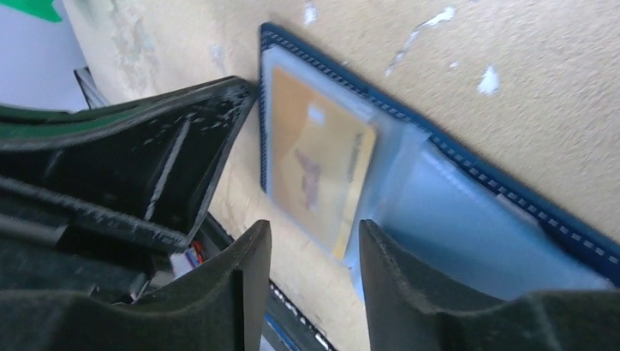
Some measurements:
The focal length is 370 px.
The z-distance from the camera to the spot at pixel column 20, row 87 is 0.502 m.
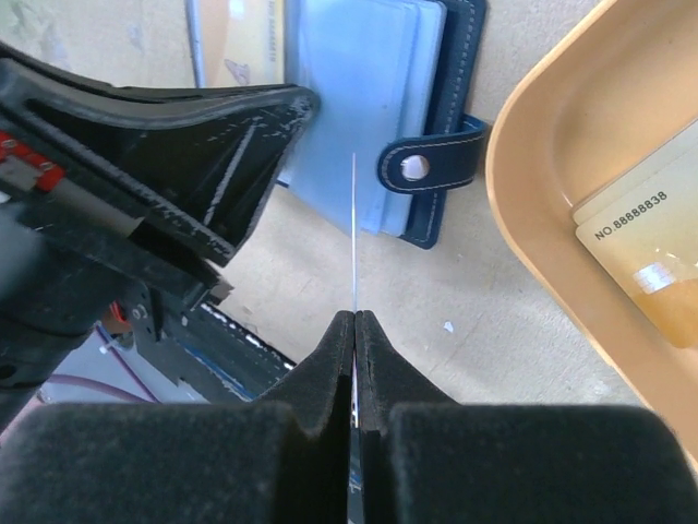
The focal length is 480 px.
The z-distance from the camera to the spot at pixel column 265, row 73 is 0.225 m.
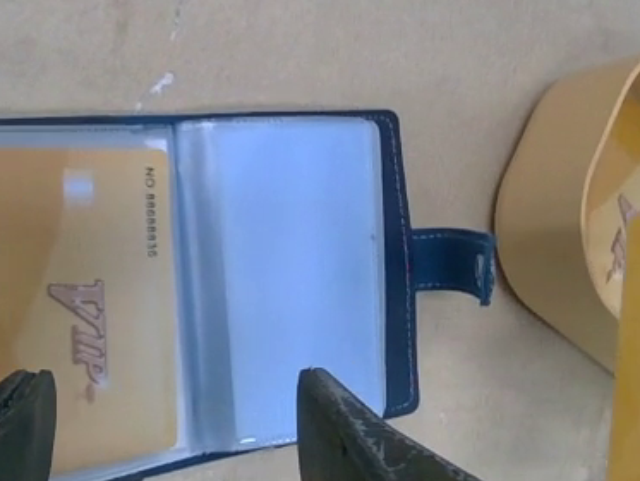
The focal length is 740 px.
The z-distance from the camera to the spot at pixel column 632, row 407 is 0.190 m.
